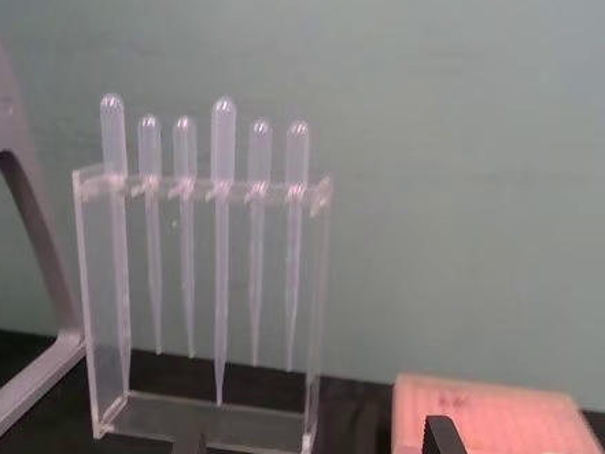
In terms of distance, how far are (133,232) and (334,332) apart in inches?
13.16

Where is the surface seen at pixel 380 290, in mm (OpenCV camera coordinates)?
(110, 90, 766)

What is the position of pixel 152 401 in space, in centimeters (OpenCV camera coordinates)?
(-11.6, 13.6, 40.7)

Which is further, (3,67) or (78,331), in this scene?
(78,331)

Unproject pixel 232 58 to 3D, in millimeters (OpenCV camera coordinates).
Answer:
(-92, -220, 717)

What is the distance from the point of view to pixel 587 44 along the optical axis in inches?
25.48

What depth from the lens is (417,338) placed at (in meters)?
0.781

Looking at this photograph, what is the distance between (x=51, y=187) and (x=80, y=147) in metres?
0.080

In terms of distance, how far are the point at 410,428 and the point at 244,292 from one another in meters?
0.508

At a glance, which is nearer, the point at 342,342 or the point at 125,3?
the point at 125,3

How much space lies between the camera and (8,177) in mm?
393

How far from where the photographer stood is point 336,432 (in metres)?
0.393

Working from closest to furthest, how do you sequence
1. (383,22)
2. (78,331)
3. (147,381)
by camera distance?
(147,381)
(78,331)
(383,22)

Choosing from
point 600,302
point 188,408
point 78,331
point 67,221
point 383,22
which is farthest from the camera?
point 67,221

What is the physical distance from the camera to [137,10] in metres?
0.721

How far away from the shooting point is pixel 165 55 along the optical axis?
0.730 m

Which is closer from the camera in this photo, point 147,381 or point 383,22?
point 147,381

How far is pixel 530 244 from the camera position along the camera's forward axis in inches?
28.30

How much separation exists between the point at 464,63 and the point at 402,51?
0.075 metres

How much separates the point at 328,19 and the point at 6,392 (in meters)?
0.546

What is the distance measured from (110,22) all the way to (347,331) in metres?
0.543

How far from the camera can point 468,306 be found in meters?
0.756

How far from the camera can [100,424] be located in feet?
1.242
